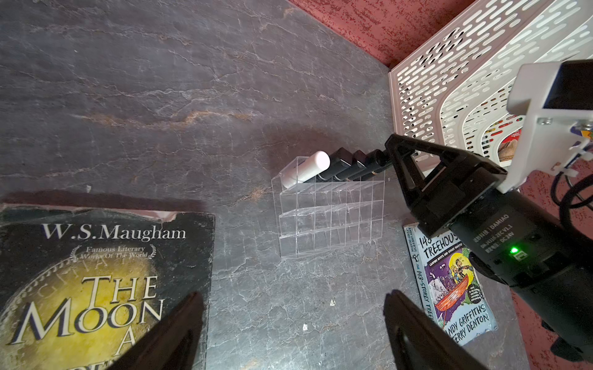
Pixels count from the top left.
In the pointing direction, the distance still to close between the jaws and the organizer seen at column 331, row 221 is 18.8 centimeters.
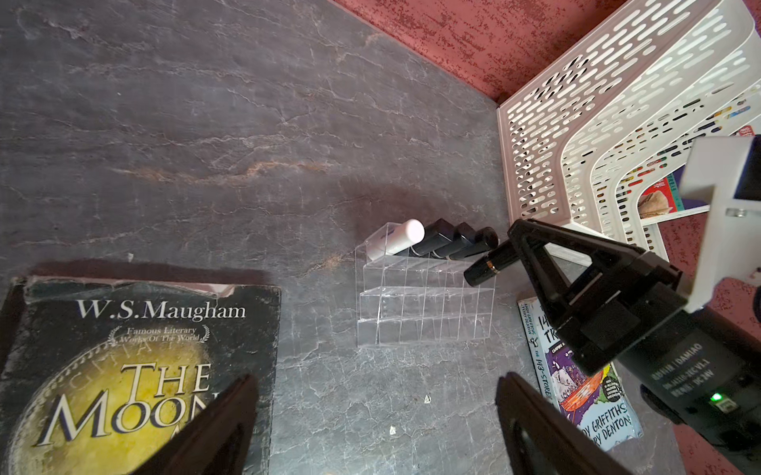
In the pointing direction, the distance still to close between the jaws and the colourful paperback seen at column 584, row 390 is 17.6 centimeters.
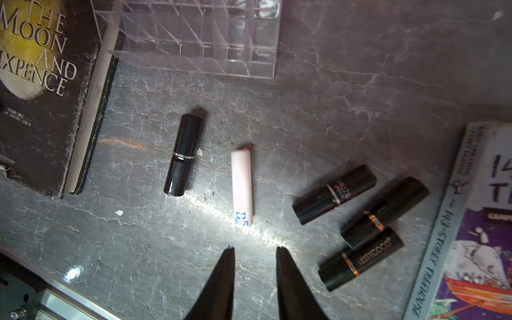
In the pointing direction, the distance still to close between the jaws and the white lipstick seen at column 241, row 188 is 7.8 centimeters.
